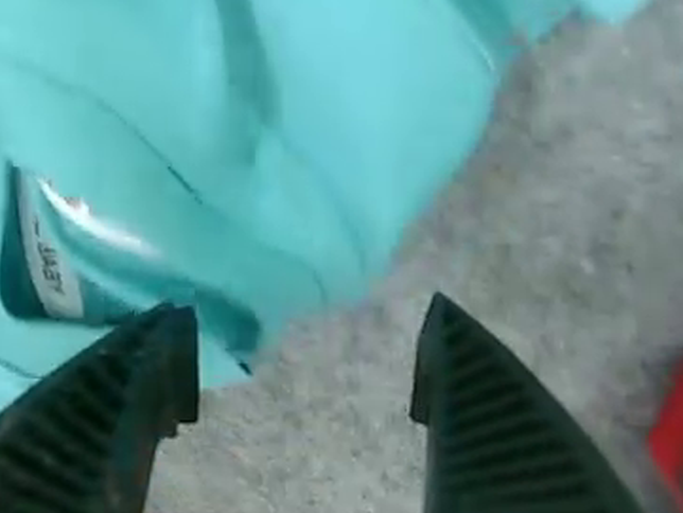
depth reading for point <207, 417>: 22.3 centimetres.
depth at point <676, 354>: 19.7 centimetres.
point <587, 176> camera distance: 17.1 centimetres.
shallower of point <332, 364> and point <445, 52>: Point <445, 52>.
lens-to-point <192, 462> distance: 23.4 centimetres.
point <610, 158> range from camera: 16.8 centimetres.
